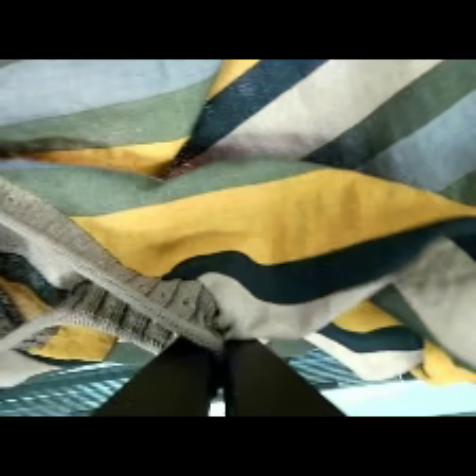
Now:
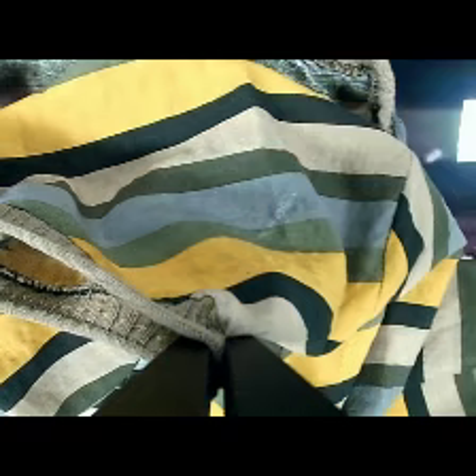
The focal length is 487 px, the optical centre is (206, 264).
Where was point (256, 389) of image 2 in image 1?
on the gripper
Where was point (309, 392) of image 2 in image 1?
on the gripper
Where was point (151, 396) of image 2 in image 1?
on the gripper
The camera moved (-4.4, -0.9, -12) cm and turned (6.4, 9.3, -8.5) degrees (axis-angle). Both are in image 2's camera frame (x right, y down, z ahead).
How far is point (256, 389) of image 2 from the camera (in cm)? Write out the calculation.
Same point in image 1: it moves with the camera, so can't triangulate
Depth by eye ~ 13.9 cm
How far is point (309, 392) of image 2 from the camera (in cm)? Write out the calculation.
Same point in image 1: it moves with the camera, so can't triangulate
Depth by eye ~ 13.5 cm
